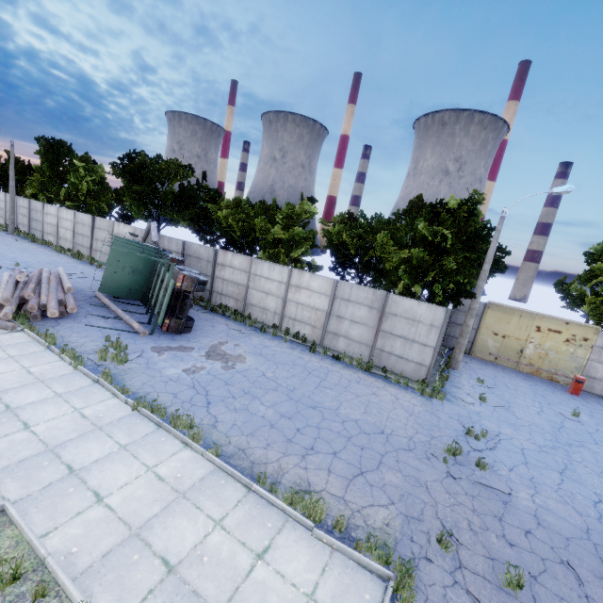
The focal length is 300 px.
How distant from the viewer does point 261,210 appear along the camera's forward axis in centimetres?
2255

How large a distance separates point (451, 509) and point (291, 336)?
1109 cm

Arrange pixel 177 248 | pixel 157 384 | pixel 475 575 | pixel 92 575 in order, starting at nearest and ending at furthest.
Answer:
pixel 92 575 < pixel 475 575 < pixel 157 384 < pixel 177 248

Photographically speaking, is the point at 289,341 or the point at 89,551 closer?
the point at 89,551

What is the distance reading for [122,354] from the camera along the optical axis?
36.7ft

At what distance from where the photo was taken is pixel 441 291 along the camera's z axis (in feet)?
49.7

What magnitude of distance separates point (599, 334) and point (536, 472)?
13.4m

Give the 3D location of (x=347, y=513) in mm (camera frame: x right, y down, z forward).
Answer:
(980, 4556, 6465)

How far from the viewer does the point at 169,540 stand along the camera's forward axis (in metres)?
5.23

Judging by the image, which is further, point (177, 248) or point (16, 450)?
point (177, 248)

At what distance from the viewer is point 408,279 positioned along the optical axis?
1584 centimetres

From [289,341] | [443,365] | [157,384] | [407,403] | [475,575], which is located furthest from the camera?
[443,365]

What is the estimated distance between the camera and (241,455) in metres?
7.50

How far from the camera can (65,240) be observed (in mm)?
28266

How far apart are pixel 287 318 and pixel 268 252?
4132mm

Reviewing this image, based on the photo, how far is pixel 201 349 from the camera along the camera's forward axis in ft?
42.9

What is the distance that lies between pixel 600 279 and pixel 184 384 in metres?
35.9

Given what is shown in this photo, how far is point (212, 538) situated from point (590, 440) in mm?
14745

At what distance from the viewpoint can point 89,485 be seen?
233 inches

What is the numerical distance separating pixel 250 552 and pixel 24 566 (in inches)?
129

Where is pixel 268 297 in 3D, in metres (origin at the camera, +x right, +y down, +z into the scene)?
(-1.92, -0.25, 17.78)

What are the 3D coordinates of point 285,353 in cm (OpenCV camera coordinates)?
(-75, 251, 1445)

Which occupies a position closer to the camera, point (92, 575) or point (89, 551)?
point (92, 575)
